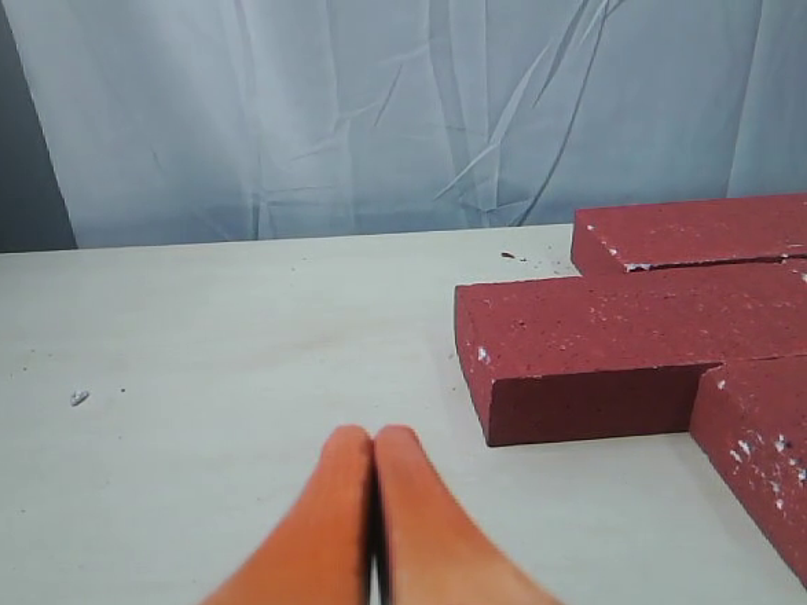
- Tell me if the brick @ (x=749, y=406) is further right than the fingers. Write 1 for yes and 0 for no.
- 1
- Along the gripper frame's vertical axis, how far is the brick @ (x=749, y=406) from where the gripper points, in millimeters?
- down 102 mm
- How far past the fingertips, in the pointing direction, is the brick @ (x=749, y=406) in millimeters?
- approx. 208 mm
